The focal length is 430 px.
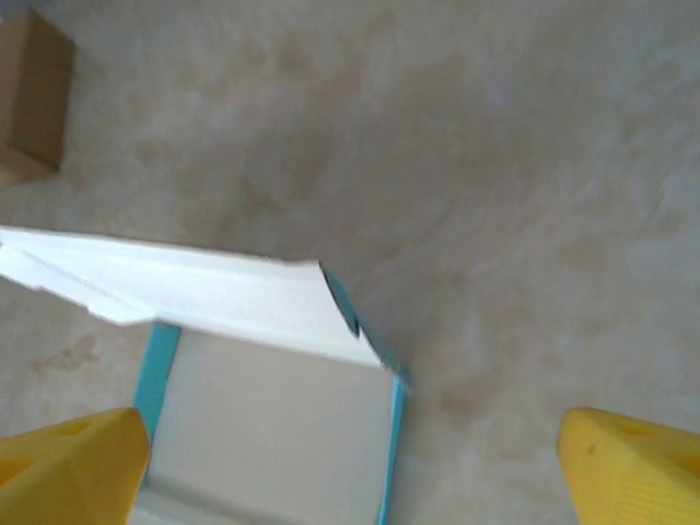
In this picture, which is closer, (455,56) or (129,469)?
(129,469)

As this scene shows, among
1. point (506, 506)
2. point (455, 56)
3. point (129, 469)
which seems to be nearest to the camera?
point (129, 469)

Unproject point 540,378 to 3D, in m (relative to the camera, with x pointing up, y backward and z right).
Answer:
(-0.070, -0.268, 0.119)

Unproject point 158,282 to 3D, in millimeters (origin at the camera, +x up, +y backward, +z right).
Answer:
(-8, -213, -95)

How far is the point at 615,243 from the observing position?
0.270 metres

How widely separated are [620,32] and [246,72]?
0.299 m

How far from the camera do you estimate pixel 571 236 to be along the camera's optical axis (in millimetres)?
279

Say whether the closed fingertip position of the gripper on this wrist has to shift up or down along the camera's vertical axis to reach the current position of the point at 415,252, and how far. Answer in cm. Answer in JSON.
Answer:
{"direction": "up", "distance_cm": 4.6}

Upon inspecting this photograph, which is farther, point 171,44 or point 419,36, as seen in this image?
point 171,44

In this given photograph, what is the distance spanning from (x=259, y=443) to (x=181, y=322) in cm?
10.8

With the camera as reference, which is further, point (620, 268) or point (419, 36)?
point (419, 36)

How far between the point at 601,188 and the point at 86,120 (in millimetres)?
482

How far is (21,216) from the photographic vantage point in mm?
449

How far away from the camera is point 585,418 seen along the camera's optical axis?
3.34 inches

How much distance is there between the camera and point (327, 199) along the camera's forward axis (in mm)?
340

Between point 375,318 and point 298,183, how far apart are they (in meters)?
0.129

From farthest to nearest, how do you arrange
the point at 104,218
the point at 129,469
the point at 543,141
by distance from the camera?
1. the point at 104,218
2. the point at 543,141
3. the point at 129,469

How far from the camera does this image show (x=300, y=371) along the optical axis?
318 millimetres

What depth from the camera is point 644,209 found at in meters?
0.269

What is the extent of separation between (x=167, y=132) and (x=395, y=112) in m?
0.221

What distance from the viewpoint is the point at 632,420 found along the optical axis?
82 mm

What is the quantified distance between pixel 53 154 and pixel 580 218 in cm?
49.2

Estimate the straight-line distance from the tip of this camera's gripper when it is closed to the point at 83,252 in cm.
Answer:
15.8

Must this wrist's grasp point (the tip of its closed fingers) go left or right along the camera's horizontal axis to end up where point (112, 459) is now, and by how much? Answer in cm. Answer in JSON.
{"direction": "left", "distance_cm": 4.6}

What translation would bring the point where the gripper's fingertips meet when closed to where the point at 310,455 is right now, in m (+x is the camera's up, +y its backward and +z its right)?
(-0.098, -0.209, -0.029)

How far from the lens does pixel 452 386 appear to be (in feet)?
0.928

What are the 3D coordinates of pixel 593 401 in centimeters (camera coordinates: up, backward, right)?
(-8.1, -25.6, 14.6)
